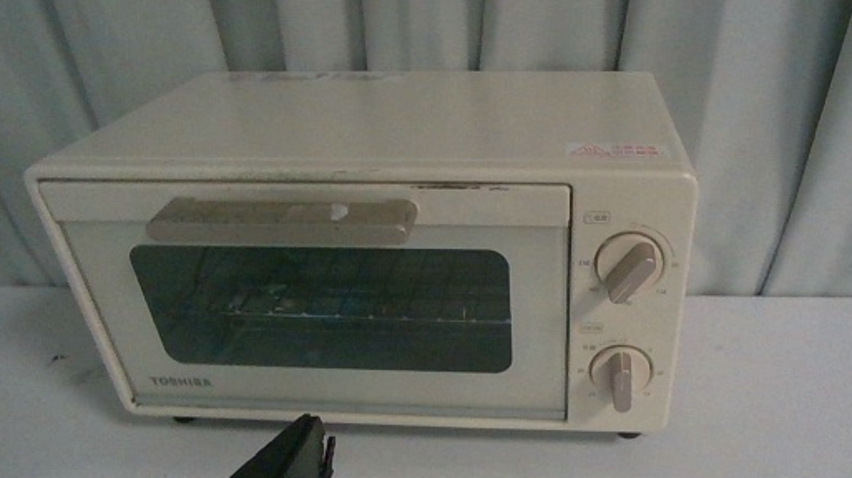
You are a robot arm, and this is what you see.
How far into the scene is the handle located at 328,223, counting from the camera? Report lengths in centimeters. 32.6 centimeters
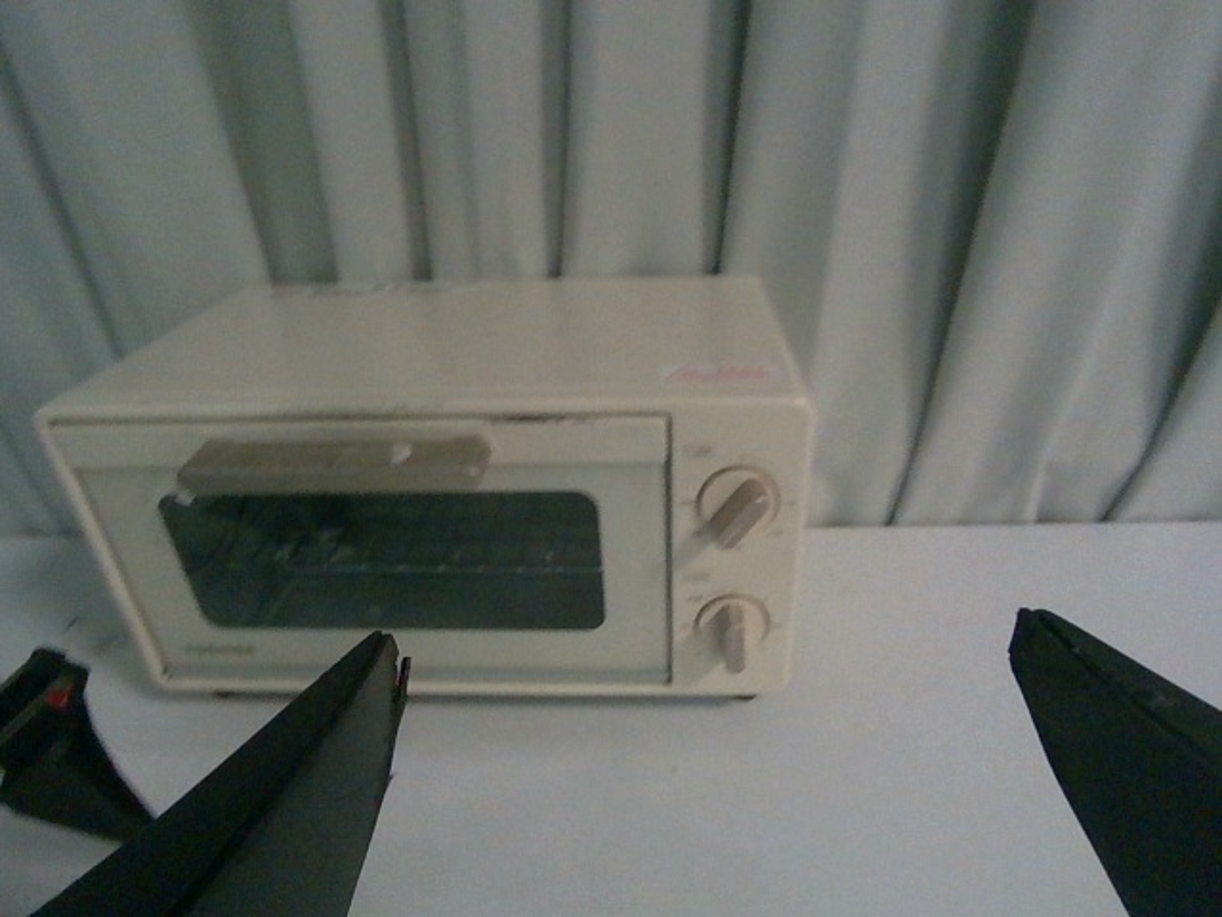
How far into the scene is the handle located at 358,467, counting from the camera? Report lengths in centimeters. 32.4 centimeters
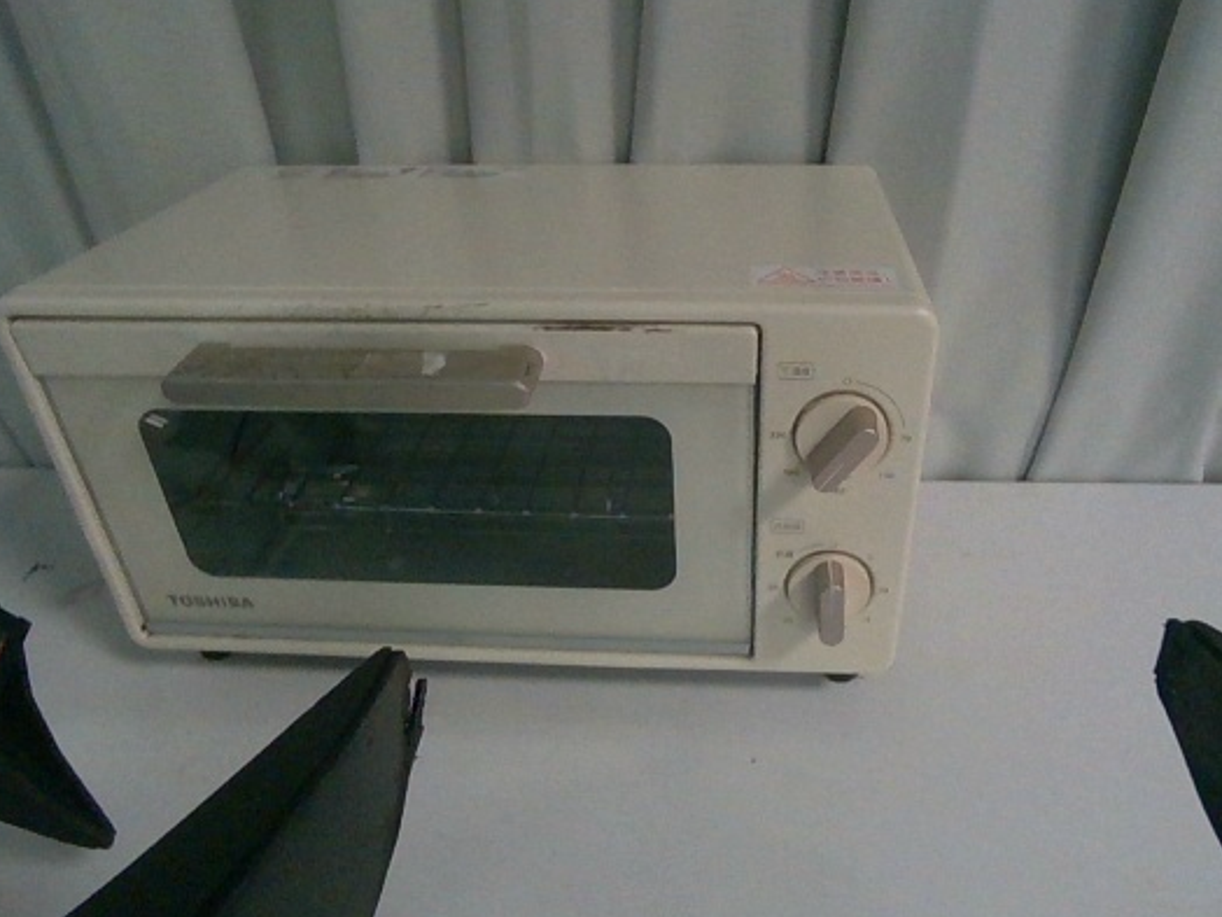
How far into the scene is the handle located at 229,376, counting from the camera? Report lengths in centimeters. 33.1 centimeters
